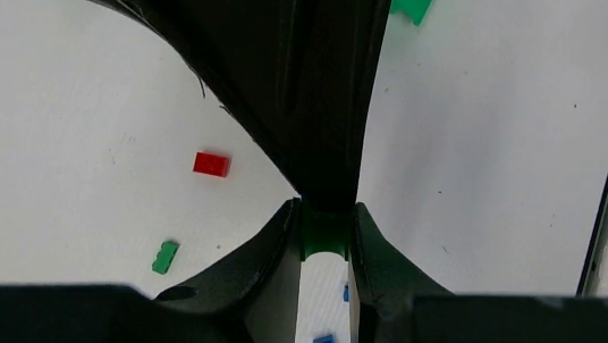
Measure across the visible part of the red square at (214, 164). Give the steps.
Real size ≈ 2.6 cm
Edges: (195, 161), (228, 167)
Apparent size = √((228 - 195)² + (167 - 161)²) = 34 px
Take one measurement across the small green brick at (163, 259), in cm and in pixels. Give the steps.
Real size ≈ 2.6 cm
Edges: (158, 273), (172, 241)
Apparent size = √((172 - 158)² + (273 - 241)²) = 35 px
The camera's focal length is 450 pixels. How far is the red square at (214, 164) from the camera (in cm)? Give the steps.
Depth = focal length × real size / apparent size = 450 × 2.6 / 34 = 34.4 cm
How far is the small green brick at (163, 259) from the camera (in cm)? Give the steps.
Depth = focal length × real size / apparent size = 450 × 2.6 / 35 = 33.4 cm
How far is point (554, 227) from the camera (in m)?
0.357
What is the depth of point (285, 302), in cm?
8.1
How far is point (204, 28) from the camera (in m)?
0.113
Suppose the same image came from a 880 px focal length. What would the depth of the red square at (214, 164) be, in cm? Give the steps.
Depth = focal length × real size / apparent size = 880 × 2.6 / 34 = 67.3 cm
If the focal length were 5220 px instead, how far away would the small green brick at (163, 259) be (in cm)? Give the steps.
Depth = focal length × real size / apparent size = 5220 × 2.6 / 35 = 387.8 cm
